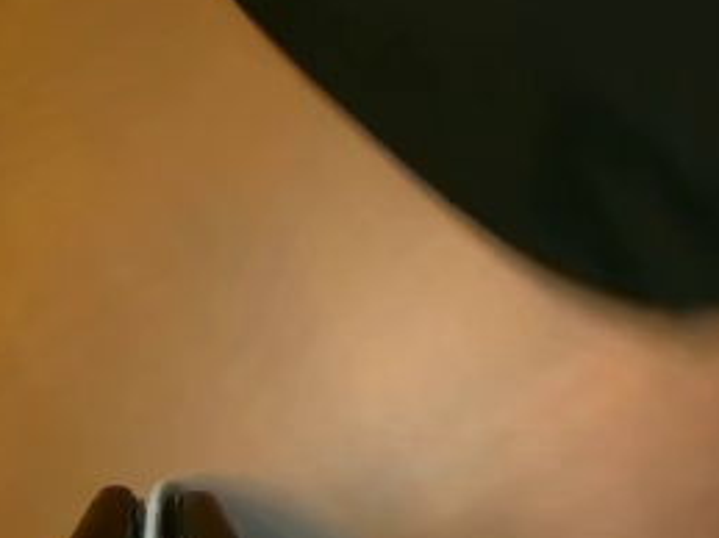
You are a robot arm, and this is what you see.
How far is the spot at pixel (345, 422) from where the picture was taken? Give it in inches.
Somewhere near 10.8 in.
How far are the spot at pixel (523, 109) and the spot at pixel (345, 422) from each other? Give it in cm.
They're about 10.7 cm apart.
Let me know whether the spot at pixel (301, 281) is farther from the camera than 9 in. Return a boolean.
True
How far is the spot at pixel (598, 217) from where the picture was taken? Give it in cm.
About 27.0 cm.
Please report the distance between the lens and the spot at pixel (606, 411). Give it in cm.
Looks like 26.4 cm.
